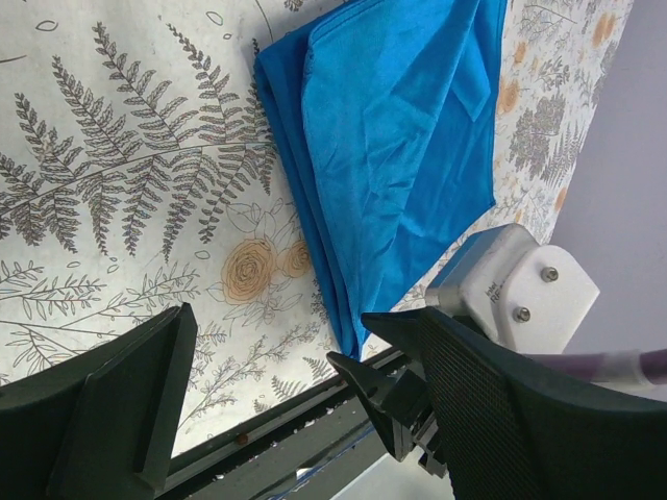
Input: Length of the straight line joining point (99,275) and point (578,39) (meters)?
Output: 0.573 meters
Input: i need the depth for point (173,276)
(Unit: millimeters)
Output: 216 millimeters
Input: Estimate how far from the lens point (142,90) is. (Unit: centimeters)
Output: 17.5 centimeters
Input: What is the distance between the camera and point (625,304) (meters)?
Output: 0.761 meters
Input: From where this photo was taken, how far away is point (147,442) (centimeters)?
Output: 10.5 centimeters
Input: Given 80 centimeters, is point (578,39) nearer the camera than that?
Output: yes
